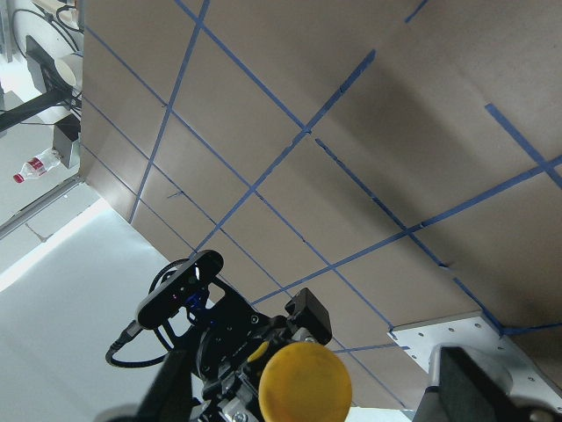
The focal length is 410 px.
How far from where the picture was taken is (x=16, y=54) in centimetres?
126.3

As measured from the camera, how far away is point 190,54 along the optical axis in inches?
28.11

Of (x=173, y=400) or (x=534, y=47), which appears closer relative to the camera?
(x=173, y=400)

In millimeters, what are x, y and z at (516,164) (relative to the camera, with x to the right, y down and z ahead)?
(288, -57, 502)

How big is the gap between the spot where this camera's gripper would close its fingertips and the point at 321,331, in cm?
12.9

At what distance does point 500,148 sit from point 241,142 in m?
0.455

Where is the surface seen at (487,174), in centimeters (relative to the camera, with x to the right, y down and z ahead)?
(26.7, -4.8, 53.2)

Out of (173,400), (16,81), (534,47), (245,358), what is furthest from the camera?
(16,81)

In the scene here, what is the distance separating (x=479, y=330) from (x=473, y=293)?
0.085 m

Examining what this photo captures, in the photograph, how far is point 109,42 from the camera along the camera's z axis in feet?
2.713

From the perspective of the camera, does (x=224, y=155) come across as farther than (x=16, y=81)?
No

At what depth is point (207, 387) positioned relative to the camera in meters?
0.299

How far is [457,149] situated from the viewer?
535mm

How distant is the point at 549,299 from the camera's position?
603mm

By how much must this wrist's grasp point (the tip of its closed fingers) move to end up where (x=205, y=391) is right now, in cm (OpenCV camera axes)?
(-6.8, 7.2, 13.4)

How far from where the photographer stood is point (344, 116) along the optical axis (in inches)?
23.88

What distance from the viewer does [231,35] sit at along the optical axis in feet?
2.071

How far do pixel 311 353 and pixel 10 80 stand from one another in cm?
160.6

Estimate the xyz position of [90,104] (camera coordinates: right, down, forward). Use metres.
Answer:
(-0.494, -0.274, 1.046)

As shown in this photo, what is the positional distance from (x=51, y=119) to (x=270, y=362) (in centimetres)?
141.2

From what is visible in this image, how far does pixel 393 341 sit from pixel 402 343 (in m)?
0.037

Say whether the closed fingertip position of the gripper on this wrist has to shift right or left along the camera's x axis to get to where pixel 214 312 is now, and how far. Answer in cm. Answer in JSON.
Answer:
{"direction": "left", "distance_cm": 6.9}

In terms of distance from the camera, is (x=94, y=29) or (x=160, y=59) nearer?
(x=160, y=59)

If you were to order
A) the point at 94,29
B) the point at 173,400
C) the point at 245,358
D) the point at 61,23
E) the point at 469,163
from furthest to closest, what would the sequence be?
1. the point at 61,23
2. the point at 94,29
3. the point at 469,163
4. the point at 245,358
5. the point at 173,400

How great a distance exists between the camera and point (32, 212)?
139.8 centimetres

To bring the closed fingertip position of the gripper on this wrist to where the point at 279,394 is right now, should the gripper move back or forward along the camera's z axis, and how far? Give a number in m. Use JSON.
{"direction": "forward", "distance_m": 0.042}

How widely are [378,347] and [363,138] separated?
1.943 feet
